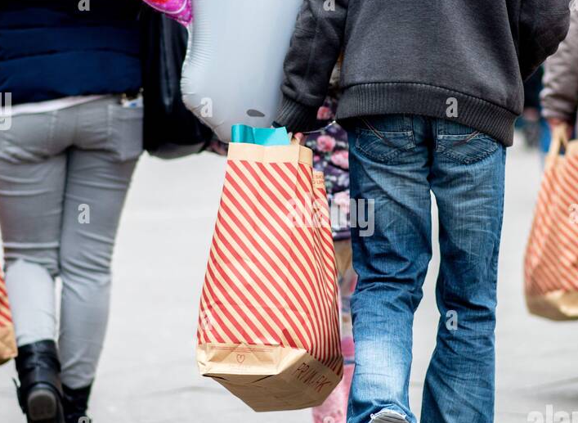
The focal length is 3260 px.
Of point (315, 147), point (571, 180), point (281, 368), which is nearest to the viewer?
point (281, 368)

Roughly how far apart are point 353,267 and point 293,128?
1015 millimetres

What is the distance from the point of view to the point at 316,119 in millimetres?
8324

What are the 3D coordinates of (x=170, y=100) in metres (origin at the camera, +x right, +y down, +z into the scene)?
(-0.36, -0.34, 10.03)

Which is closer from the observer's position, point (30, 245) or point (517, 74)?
point (517, 74)

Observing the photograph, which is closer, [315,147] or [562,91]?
[315,147]

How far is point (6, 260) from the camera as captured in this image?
1035 centimetres

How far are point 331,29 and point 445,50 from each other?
30cm

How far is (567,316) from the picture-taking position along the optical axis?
39.3 ft

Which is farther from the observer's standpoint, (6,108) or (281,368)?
(6,108)

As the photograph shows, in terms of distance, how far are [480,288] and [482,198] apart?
0.26 metres

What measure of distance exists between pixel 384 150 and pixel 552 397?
4.13 meters

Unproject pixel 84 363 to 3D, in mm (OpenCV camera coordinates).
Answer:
(-646, 480, 10293)

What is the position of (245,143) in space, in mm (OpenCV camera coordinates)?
(-106, -166, 7981)

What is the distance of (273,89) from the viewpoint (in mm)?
8490

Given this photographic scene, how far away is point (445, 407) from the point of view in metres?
8.39

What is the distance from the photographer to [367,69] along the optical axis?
26.4ft

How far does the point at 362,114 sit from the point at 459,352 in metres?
0.73

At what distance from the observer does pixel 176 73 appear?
10074mm

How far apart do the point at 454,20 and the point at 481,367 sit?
0.97m

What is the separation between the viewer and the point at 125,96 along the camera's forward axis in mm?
10083

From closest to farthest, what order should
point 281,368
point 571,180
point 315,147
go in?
1. point 281,368
2. point 315,147
3. point 571,180

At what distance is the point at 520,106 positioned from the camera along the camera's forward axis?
27.2 feet
